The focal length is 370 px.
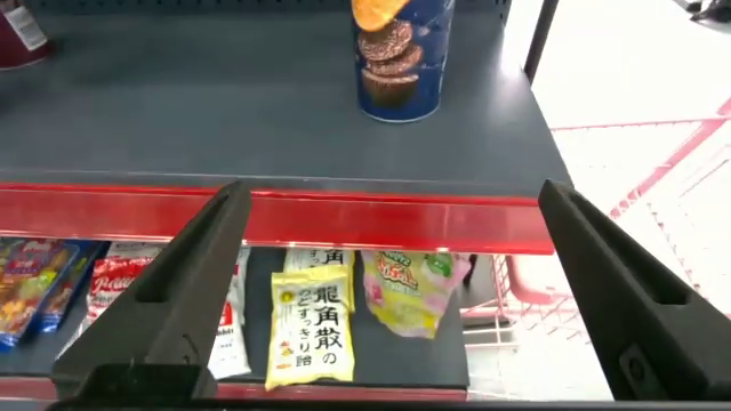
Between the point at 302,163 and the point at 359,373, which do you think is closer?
the point at 302,163

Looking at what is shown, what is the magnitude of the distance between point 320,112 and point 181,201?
0.430ft

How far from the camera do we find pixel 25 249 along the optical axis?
2.036 ft

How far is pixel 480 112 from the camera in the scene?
0.31 metres

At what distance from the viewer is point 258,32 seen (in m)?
0.41

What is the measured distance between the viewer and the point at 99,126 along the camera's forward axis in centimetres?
31.2

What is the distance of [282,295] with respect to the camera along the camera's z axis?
1.964 feet

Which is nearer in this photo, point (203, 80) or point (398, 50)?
point (398, 50)

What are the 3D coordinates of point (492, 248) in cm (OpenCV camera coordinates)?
(9.7, 3.2, 27.6)

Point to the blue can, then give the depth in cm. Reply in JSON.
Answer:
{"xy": [399, 57], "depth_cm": 25.6}

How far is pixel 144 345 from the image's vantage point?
6.7 centimetres

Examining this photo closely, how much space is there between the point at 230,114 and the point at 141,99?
91 mm

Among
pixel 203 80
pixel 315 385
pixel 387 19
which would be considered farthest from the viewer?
pixel 315 385

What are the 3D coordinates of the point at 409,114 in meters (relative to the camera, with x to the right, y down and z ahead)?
(0.038, -0.072, 0.296)

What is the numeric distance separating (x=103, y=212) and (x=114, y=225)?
0.041ft

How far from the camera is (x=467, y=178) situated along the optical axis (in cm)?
26.5

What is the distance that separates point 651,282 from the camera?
8.2 centimetres

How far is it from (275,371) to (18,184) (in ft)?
1.30
